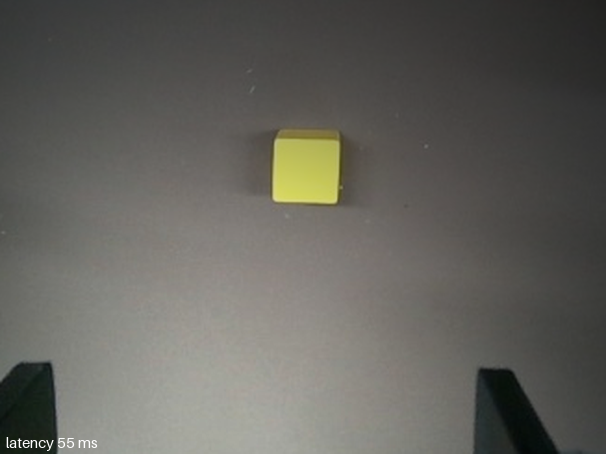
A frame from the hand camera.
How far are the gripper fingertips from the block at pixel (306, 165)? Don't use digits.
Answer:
Thirty-seven centimetres
